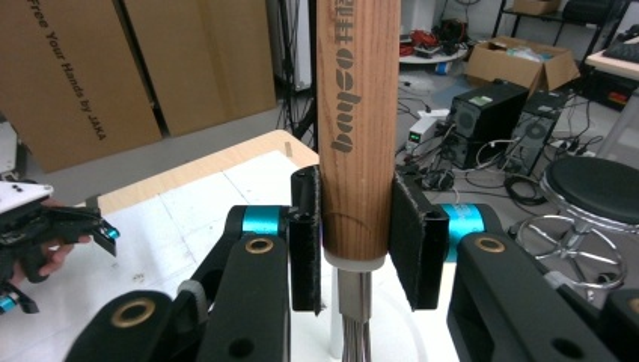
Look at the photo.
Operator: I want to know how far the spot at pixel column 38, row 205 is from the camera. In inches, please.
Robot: 15.4
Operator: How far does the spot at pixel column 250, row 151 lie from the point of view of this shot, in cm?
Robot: 76.8
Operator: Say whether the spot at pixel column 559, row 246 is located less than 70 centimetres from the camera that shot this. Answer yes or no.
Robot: no
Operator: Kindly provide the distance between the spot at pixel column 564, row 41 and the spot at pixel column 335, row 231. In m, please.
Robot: 3.624
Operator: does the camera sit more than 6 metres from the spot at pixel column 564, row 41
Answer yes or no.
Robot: no
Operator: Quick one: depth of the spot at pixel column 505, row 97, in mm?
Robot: 1603
